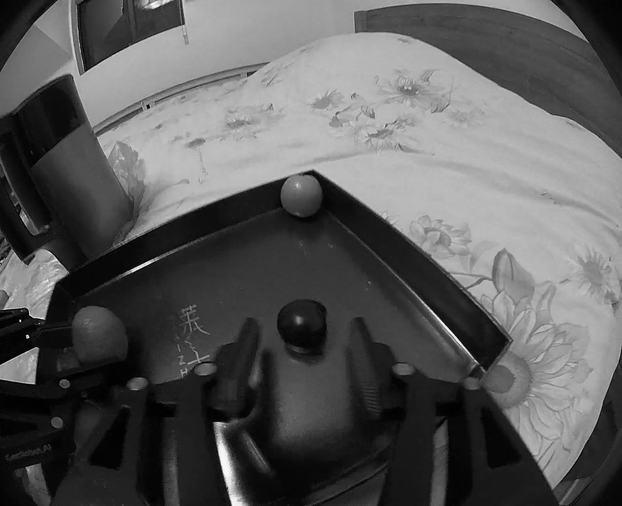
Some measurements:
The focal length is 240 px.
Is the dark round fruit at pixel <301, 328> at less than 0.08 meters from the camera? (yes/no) No
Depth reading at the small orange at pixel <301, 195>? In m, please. 0.198 meters
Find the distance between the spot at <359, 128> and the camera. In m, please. 0.337 meters
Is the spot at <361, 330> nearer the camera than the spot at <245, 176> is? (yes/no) Yes
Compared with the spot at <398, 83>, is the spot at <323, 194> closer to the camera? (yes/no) Yes
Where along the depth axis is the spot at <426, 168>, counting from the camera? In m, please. 0.247 meters
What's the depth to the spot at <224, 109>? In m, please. 0.544 meters
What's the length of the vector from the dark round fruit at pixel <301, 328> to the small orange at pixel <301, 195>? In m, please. 0.120 meters
